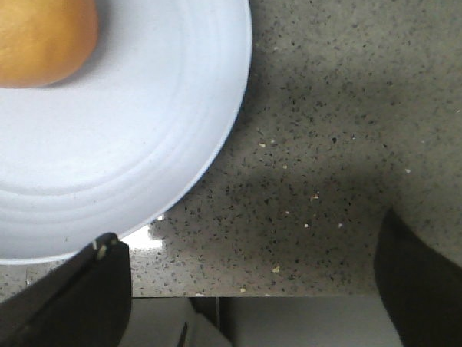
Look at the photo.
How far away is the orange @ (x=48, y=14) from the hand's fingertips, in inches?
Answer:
Close to 5.4 in.
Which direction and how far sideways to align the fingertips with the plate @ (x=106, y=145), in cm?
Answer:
That's 8.2 cm to the left.
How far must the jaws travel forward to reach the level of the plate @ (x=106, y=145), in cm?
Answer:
10.7 cm more.
